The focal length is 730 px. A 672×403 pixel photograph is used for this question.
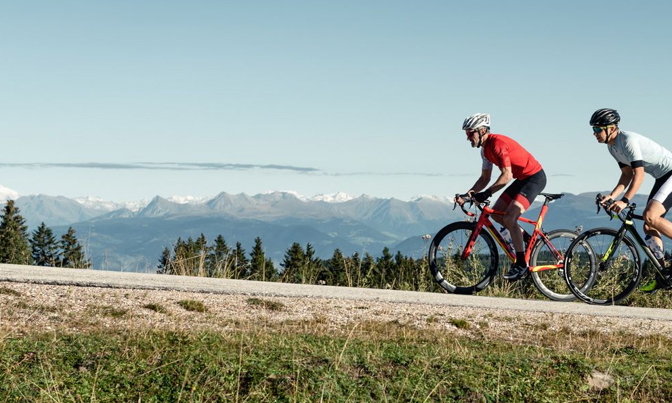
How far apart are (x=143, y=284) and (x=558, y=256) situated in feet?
21.8

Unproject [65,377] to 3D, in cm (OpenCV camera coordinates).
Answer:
(-236, 153, 644)

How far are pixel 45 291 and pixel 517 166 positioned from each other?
7006 mm

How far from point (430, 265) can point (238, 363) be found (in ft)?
18.8

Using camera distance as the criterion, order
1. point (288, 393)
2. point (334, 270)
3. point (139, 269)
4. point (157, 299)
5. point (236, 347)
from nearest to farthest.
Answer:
1. point (288, 393)
2. point (236, 347)
3. point (157, 299)
4. point (139, 269)
5. point (334, 270)

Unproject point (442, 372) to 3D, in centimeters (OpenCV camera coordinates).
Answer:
(98, 159, 679)

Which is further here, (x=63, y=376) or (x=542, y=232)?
(x=542, y=232)

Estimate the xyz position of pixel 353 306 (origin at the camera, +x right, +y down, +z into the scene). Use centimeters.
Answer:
(25, 149, 1040)

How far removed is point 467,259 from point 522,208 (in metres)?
1.49

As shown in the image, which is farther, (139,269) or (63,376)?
(139,269)

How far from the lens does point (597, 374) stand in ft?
22.9

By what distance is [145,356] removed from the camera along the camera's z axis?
6984 millimetres

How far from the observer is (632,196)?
10.1 meters

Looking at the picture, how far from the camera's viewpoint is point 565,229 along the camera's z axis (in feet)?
38.4

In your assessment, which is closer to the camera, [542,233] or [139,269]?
[542,233]

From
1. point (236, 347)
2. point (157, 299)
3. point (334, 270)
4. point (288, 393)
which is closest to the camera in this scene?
point (288, 393)

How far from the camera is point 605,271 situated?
11682mm

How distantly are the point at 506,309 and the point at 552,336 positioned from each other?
1.49 metres

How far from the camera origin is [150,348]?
722 centimetres

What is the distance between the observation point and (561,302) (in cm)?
1232

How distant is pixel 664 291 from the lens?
45.6ft

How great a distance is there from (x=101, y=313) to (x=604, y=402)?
5.89 meters

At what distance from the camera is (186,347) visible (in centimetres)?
727
